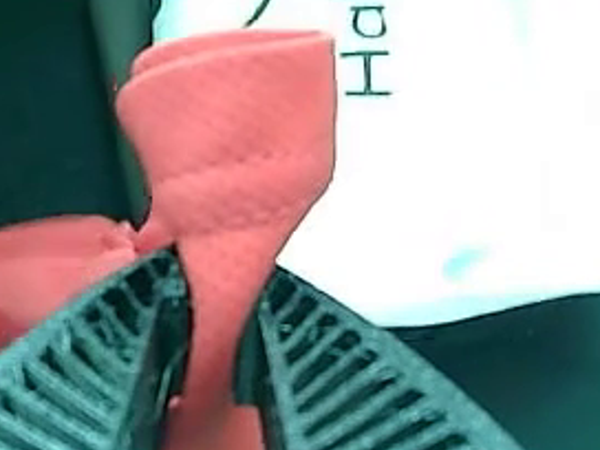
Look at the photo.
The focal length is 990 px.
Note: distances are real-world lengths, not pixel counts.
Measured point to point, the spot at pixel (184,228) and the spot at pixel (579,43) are 24 centimetres apart.
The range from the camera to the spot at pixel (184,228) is 13 centimetres.
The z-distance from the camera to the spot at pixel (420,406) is 10 centimetres.
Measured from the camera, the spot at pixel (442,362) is 35 centimetres away.
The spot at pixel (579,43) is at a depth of 33 centimetres.
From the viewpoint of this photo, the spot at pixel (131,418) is 11 centimetres away.
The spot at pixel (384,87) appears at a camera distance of 33 centimetres.
